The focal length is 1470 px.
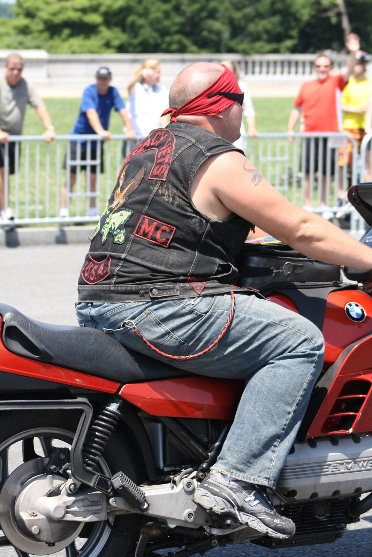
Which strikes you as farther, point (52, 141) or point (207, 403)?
point (52, 141)

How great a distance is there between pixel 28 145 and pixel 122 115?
2.20 meters

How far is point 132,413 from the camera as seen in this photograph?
5.25 metres

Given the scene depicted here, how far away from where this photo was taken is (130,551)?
5.30m

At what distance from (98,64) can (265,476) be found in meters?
71.0

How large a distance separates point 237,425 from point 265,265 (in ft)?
2.36

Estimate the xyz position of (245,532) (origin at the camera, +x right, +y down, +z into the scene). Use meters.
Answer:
(0.22, 0.93, 5.38)

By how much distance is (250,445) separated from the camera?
17.0 feet

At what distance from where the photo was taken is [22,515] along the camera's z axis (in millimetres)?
4914

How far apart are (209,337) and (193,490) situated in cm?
58

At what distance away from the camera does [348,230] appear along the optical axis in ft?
68.4

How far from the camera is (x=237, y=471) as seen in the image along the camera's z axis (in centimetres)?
521

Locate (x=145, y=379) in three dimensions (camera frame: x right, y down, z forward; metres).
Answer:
(-0.14, 0.36, 5.20)

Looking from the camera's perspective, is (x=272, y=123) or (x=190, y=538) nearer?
(x=190, y=538)

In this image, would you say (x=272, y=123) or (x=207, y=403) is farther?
(x=272, y=123)

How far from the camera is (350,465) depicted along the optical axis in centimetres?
568

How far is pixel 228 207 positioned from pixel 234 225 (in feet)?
0.53

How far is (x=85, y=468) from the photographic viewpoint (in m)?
4.96

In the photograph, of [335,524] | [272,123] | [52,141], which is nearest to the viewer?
[335,524]

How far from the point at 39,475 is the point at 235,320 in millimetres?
862

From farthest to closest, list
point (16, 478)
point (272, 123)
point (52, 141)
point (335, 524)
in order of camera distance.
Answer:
point (272, 123), point (52, 141), point (335, 524), point (16, 478)

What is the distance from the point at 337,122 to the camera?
72.0 feet

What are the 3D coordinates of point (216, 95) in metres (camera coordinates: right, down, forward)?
(0.11, -0.67, 5.34)
